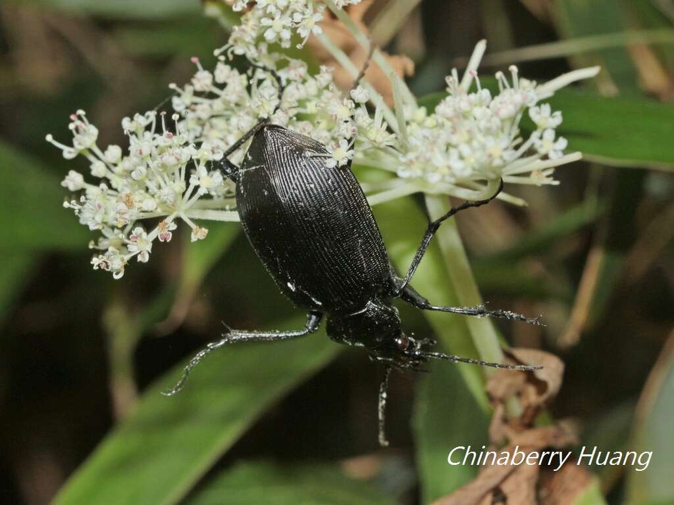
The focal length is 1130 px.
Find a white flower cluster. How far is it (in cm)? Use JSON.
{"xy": [192, 152], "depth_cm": 8.1}
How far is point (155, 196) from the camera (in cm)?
8.2
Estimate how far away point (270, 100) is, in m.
0.09
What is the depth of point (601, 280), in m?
0.11
